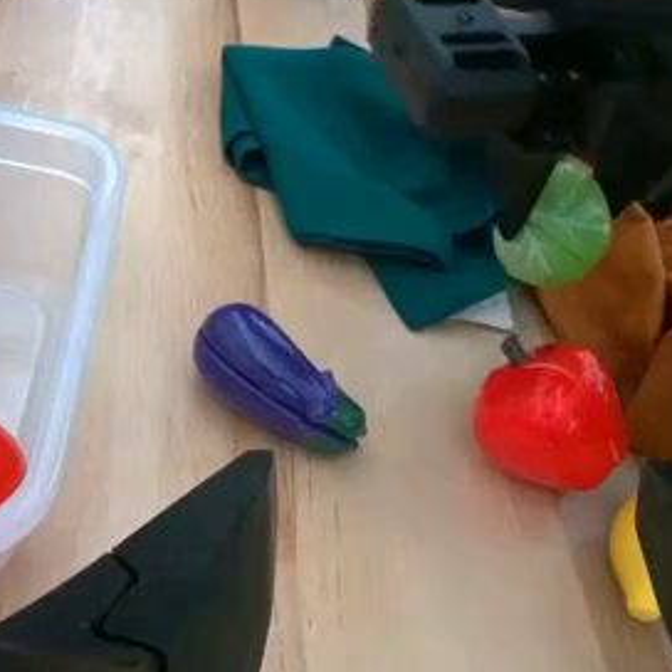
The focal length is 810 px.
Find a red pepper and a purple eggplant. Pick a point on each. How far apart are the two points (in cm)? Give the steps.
Red pepper: pixel (554, 418), depth ≈ 30.8 cm
Purple eggplant: pixel (275, 374), depth ≈ 30.1 cm
Difference in the image plane ≈ 10.7 cm
Depth difference = 30.8 - 30.1 = 0.7 cm
Total distance = sqrt(difference in the image plane^2 + depth difference^2) = sqrt(10.7^2 + 0.7^2) = 10.7 cm
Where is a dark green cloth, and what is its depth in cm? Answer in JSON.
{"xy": [354, 144], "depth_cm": 42.0}
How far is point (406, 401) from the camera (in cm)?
34.4
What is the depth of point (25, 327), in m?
0.310
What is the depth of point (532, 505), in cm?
32.8
